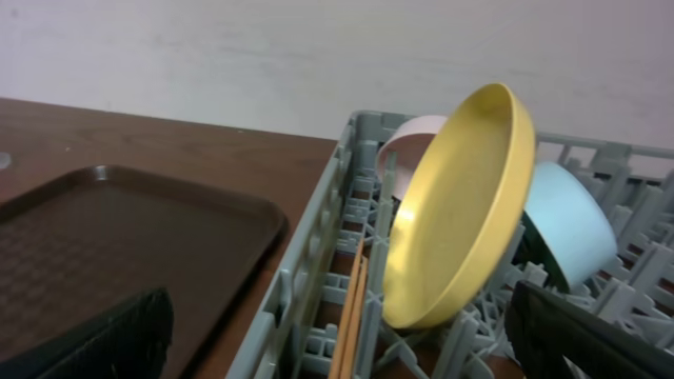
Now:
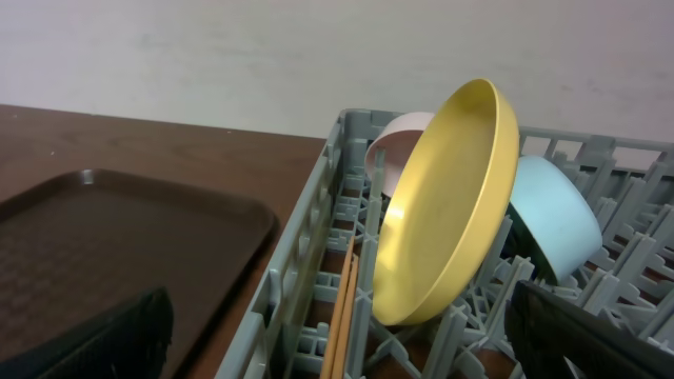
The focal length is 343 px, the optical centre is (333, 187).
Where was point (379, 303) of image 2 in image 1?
[389, 306]
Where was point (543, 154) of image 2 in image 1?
[557, 160]
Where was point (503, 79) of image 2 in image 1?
[517, 83]
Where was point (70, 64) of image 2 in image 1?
[86, 62]
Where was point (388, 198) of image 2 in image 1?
[398, 201]
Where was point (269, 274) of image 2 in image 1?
[280, 274]
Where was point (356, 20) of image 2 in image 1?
[369, 22]
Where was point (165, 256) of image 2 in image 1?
[176, 253]
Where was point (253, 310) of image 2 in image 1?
[264, 309]
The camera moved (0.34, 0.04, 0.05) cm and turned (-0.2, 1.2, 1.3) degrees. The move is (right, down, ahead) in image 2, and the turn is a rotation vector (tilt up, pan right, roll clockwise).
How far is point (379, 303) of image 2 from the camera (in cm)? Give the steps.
Same point in image 1: (389, 306)
Lens distortion: small
Corrected for the turn = (389, 306) rotated by (0.2, -1.2, -1.3) degrees = (384, 303)
Disparity in x = 384 - 379 = 5 px, too small to triangulate
Depth by eye ≈ 27.4 cm
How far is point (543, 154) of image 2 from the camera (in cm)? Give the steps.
Same point in image 1: (557, 160)
Lens distortion: small
Corrected for the turn = (557, 160) rotated by (0.2, -1.2, -1.3) degrees = (546, 154)
Disparity in x = 546 - 543 = 3 px, too small to triangulate
Depth by eye ≈ 46.5 cm
